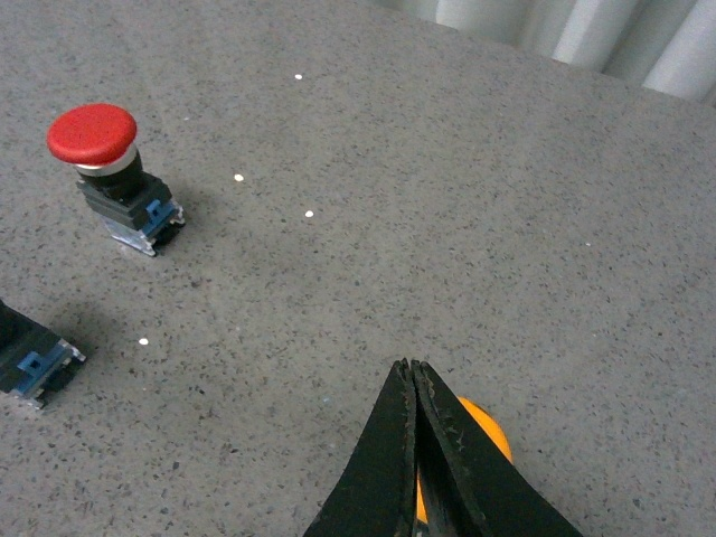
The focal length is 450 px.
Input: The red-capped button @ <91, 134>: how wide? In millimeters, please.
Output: Probably around 38 mm.
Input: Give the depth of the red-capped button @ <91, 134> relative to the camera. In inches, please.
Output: That's 7.9 in.
